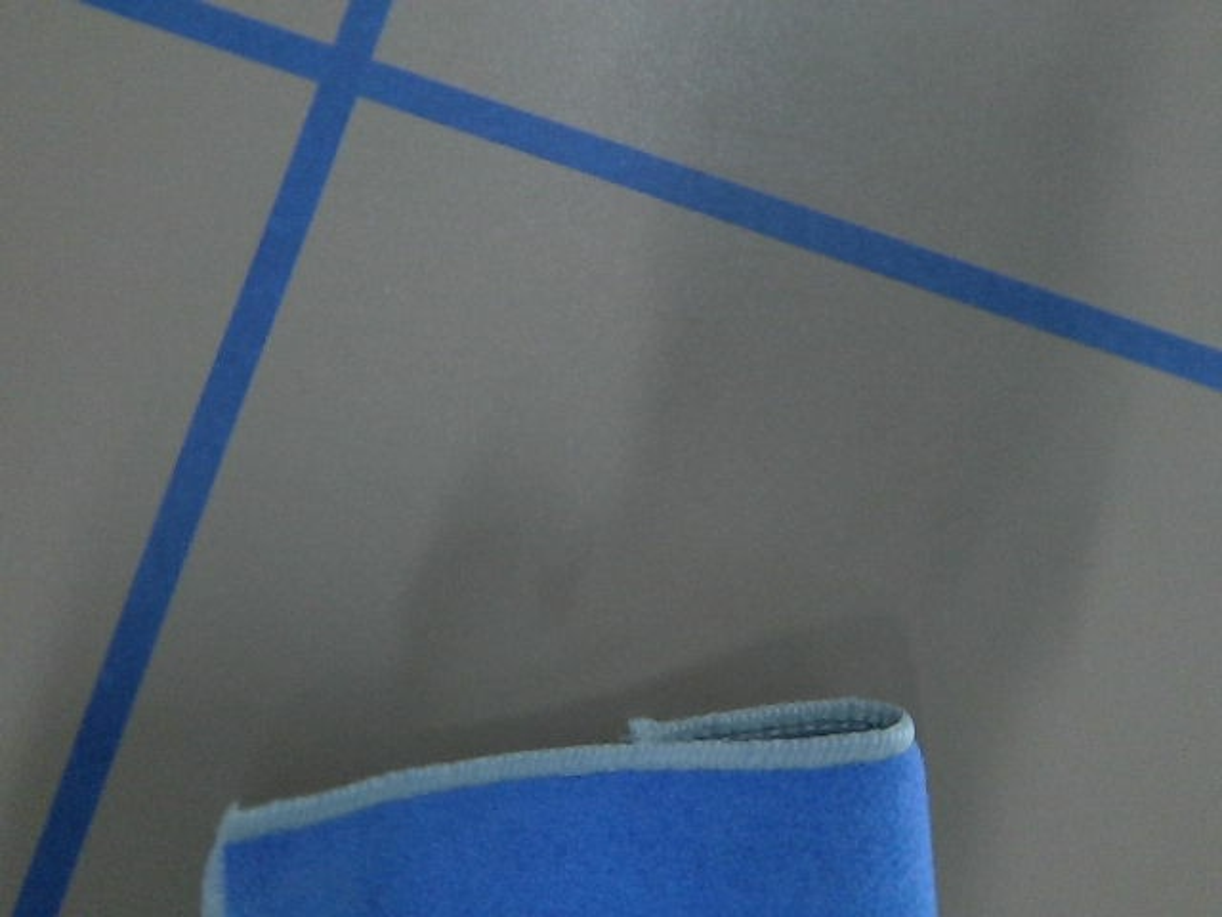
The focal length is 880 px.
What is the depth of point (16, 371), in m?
0.211
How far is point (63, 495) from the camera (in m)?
0.211
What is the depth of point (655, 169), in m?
0.221
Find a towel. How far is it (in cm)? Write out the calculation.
Pixel: (778, 810)
Opposite edges: (258, 808), (927, 808)
Span in the image = 927 - 258 = 669 px
True span: about 14.8 cm
Depth = focal length * true span / span in the image = 880 * 14.8 / 669 = 19.5 cm
